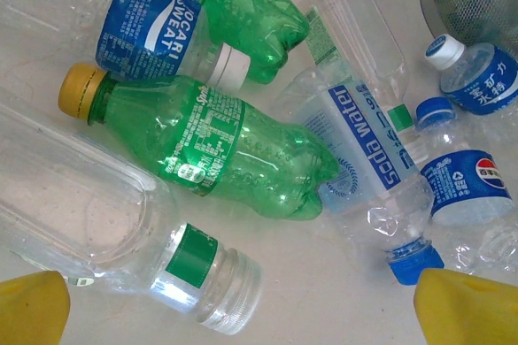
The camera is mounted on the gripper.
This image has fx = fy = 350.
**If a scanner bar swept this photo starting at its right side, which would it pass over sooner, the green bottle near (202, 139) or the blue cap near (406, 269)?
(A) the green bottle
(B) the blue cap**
B

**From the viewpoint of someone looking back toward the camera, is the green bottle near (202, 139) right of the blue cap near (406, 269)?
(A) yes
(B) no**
A

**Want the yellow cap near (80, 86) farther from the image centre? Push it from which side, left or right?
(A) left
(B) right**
B

